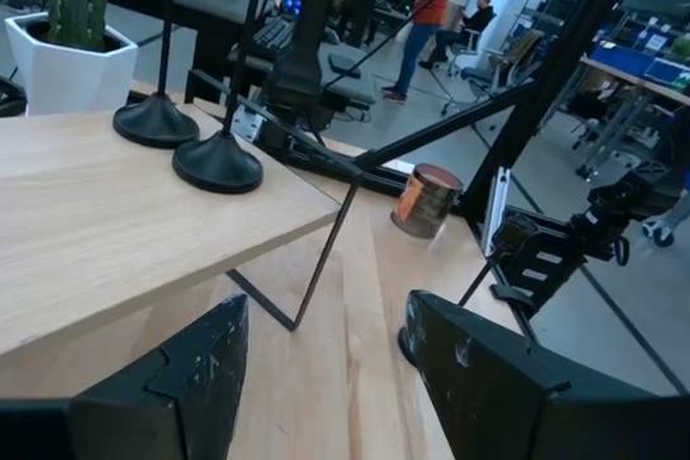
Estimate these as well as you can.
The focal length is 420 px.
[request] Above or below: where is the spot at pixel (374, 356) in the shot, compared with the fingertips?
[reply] below
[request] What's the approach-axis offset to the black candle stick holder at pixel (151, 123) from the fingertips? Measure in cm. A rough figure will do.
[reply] approximately 23 cm
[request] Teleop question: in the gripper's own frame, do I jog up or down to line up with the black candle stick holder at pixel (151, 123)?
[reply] up
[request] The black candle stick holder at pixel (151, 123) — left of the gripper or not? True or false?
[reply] true
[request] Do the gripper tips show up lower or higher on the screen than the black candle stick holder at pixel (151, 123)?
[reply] lower
